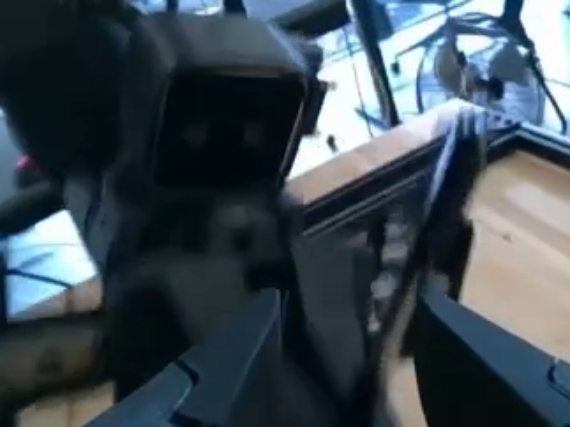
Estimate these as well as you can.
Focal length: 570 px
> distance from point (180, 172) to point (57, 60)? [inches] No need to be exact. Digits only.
3
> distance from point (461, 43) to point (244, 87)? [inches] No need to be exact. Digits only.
89
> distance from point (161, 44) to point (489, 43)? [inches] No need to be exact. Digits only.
86
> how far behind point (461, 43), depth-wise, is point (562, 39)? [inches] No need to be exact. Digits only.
29
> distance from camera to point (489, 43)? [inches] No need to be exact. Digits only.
83
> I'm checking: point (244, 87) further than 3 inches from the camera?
Yes
